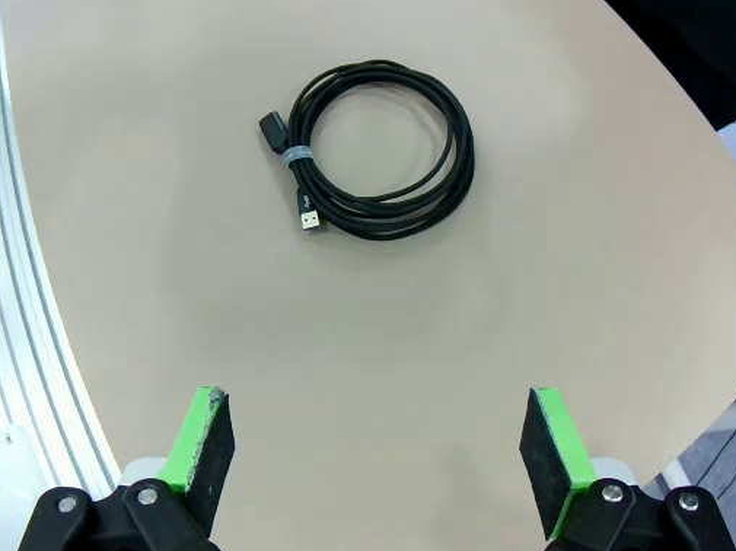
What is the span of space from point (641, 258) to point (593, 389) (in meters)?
0.116

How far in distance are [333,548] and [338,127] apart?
0.310 m

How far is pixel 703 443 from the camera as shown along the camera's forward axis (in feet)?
3.896

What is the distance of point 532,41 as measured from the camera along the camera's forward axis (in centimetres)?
44.7

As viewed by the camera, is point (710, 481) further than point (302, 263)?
Yes

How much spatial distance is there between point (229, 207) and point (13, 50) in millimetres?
330

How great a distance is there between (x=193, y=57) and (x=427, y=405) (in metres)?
0.352

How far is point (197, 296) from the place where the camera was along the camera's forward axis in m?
0.358

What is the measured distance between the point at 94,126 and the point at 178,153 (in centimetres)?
9.2

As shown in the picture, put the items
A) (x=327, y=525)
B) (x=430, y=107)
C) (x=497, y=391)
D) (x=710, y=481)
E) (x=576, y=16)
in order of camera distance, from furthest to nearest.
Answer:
(x=710, y=481) > (x=576, y=16) > (x=430, y=107) > (x=497, y=391) > (x=327, y=525)

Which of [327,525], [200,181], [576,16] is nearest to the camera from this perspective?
[327,525]

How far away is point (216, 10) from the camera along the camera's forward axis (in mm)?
443

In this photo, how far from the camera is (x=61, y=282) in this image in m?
0.356

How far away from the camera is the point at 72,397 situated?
469 mm

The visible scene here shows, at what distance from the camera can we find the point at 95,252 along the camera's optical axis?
1.196 ft

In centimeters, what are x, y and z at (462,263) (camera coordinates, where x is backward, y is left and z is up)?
(-37.5, -6.8, 0.9)

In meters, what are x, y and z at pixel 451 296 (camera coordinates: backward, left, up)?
(-0.367, -0.059, -0.015)

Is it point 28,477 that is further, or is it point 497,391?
point 28,477

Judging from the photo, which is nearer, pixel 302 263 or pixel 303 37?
pixel 302 263

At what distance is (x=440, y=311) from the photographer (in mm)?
363

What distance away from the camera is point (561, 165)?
405mm

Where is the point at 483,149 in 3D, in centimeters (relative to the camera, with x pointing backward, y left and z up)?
(-40.6, -9.2, 10.1)

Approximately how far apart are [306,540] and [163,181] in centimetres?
28.3
